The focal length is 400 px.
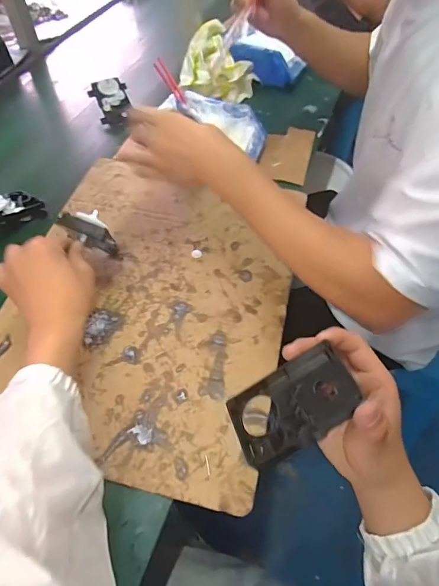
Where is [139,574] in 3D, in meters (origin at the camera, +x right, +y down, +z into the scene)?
(-0.078, 0.275, 0.386)

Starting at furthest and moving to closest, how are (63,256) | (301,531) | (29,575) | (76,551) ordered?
(301,531) → (63,256) → (76,551) → (29,575)

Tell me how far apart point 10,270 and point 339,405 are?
1.179ft

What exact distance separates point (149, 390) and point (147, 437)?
0.056 m

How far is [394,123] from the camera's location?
0.451 meters

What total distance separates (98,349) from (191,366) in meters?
0.124

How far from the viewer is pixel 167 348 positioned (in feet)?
1.687

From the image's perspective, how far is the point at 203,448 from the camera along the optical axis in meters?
0.443

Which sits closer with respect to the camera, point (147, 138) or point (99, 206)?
point (147, 138)

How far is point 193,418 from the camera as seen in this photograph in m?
0.461

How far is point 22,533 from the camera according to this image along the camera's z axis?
26.4 cm

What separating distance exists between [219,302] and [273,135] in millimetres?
416

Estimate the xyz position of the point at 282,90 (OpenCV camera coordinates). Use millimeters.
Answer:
(148, -475, 930)

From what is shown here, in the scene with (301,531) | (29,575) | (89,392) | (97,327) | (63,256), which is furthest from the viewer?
(301,531)

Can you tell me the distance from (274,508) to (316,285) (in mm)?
797

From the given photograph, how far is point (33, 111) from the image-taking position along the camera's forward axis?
3.185ft

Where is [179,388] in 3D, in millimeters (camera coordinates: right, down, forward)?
(-49, 117, 483)

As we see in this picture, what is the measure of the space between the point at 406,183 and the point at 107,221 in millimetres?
458

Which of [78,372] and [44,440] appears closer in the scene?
[44,440]

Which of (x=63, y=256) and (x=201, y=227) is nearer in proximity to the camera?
(x=63, y=256)

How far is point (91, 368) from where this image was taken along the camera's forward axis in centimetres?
49.5

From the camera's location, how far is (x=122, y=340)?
52.3 cm

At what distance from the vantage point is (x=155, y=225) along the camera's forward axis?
65.5cm
